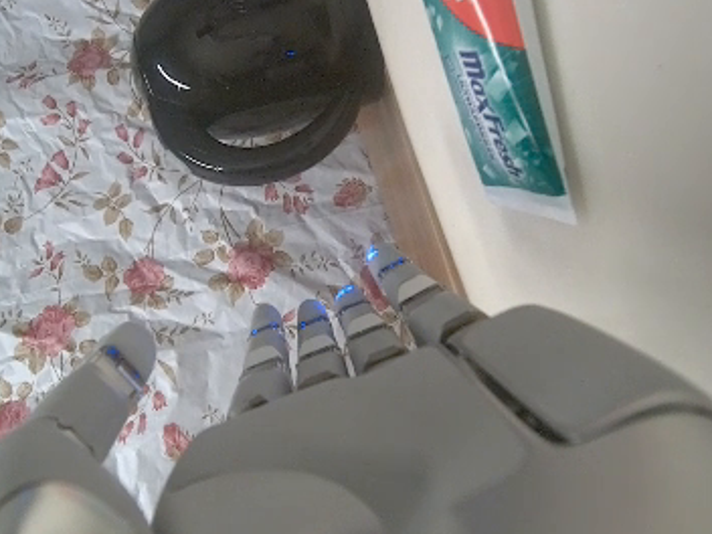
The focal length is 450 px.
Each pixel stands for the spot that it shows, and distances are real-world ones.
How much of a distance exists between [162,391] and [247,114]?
0.979 ft

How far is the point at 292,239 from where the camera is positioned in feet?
1.784

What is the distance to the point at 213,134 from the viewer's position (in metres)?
0.393

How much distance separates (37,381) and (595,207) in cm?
56.8

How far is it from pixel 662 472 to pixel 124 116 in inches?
24.50

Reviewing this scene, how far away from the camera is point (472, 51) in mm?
169

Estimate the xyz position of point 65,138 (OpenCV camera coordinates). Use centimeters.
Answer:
(-37.1, -15.1, 53.9)

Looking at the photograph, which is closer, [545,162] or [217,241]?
[545,162]

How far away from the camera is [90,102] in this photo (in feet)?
1.788

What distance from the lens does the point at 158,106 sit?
378 millimetres

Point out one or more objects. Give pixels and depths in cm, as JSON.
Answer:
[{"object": "kettle", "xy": [253, 63], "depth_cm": 37.3}]

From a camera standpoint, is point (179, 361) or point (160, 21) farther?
point (179, 361)

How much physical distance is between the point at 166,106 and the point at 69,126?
0.261 meters

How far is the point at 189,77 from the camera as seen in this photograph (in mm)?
373

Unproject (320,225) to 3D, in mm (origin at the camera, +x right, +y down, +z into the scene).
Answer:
(-46, -47, 555)

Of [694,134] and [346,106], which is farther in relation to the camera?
[346,106]

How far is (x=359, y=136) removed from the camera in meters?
0.583

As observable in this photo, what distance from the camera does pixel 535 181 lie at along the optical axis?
0.177m
